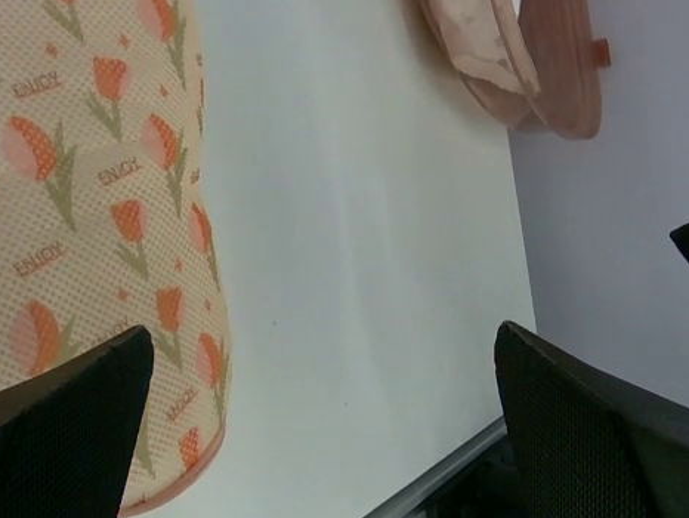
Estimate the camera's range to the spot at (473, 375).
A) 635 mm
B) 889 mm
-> A
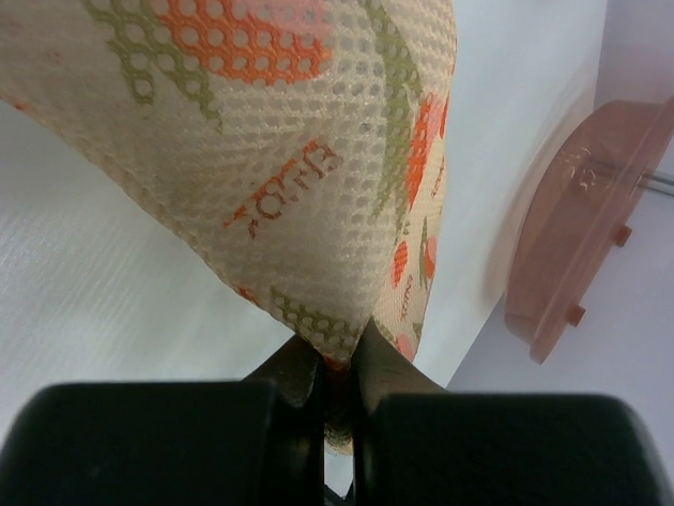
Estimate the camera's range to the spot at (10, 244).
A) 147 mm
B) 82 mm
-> A
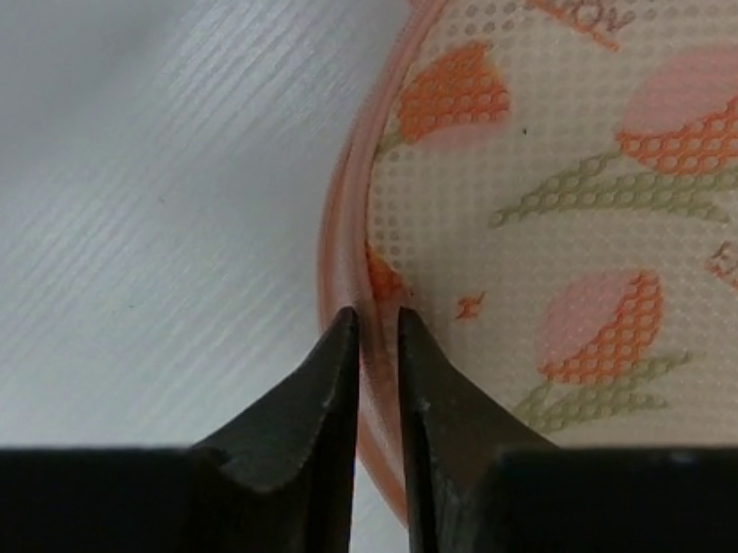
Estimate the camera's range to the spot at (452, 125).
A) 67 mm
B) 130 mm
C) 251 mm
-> B
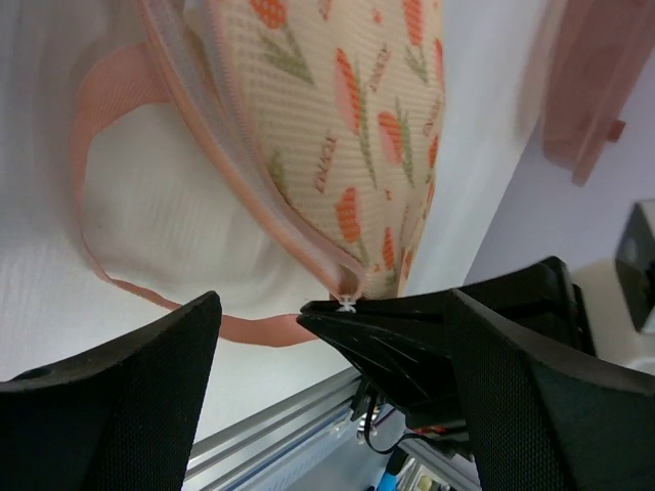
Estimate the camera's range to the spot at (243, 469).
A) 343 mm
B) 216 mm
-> A
